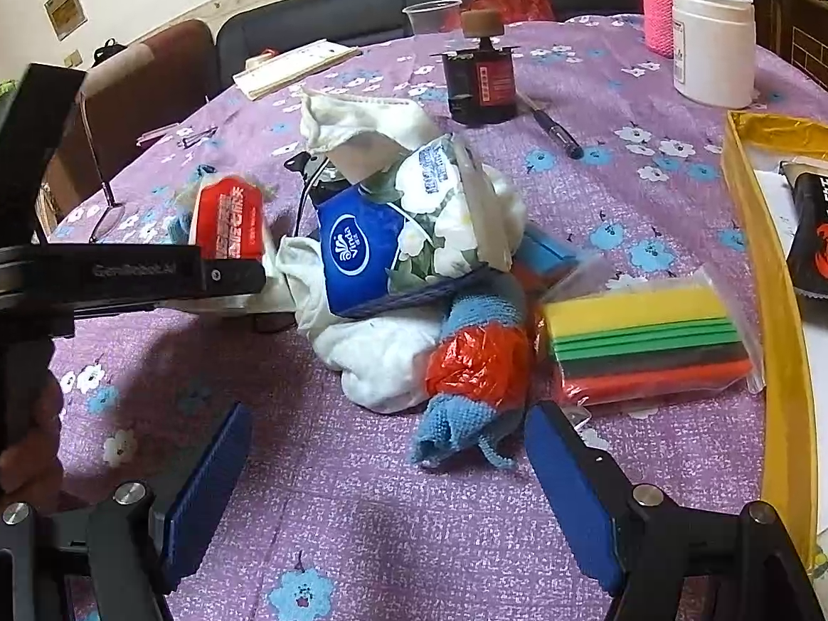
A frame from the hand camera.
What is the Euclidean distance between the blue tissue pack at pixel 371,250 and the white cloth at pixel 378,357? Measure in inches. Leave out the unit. 1.6
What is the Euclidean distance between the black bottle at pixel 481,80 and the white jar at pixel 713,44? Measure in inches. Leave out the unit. 8.5
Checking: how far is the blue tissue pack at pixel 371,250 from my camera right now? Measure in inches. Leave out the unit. 6.5
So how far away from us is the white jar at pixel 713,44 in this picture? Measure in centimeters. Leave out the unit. 24.9
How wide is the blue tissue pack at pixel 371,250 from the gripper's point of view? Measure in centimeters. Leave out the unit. 7.5
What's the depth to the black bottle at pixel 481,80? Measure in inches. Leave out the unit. 11.9
